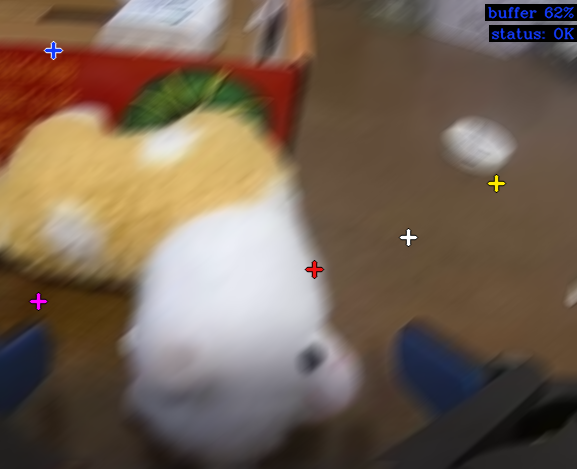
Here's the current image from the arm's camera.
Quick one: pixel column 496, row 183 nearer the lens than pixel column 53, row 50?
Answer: no
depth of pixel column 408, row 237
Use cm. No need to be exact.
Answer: Maybe 24 centimeters.
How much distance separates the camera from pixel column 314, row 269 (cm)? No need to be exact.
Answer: 15 centimeters, roughly.
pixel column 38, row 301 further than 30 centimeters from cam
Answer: no
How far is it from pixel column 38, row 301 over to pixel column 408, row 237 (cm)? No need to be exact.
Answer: It's about 16 centimeters.
